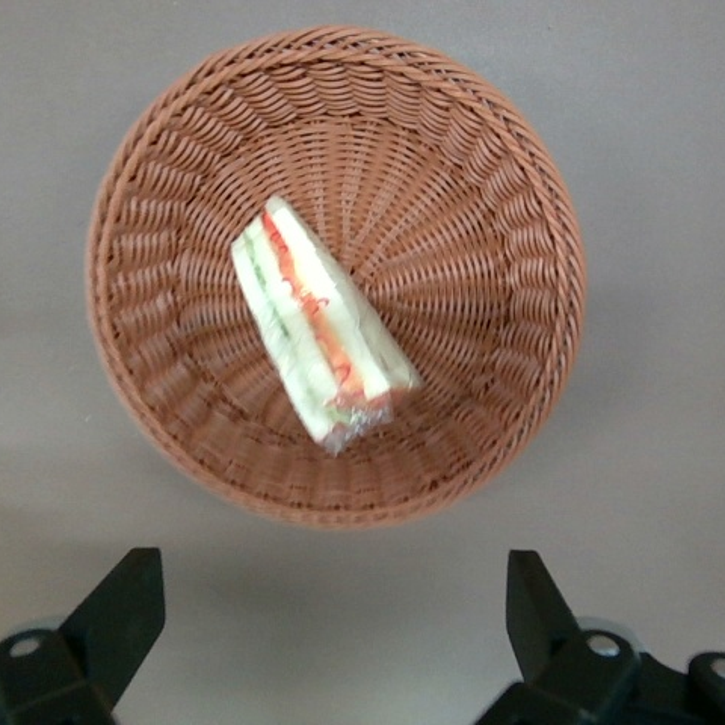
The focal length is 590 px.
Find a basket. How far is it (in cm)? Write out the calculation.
Pixel: (431, 189)
Edge pixels: (158, 99), (514, 455)
Size in the image = √((514 - 158)² + (455 - 99)²) = 503 px
Physical size ≈ 28.7 cm
Distance = focal length × physical size / size in the image = 590 × 28.7 / 503 = 33.7 cm
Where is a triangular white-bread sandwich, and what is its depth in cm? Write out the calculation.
Pixel: (343, 369)
Edge pixels: (267, 351), (357, 290)
Size in the image = √((357 - 267)² + (351 - 290)²) = 109 px
Physical size ≈ 5.8 cm
Distance = focal length × physical size / size in the image = 590 × 5.8 / 109 = 31.4 cm
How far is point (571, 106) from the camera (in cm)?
35.7
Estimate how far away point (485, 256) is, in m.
0.373
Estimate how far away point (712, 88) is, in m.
0.352
